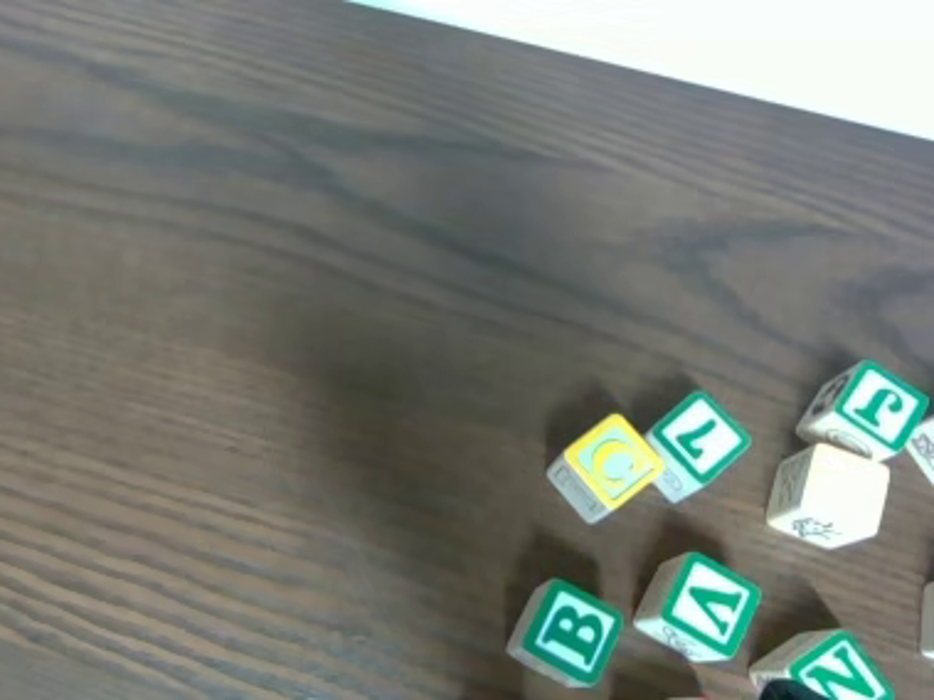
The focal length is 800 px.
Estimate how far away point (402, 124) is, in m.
0.396
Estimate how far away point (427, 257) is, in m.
0.373
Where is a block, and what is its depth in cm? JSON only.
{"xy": [701, 595], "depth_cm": 29.5}
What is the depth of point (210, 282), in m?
0.369
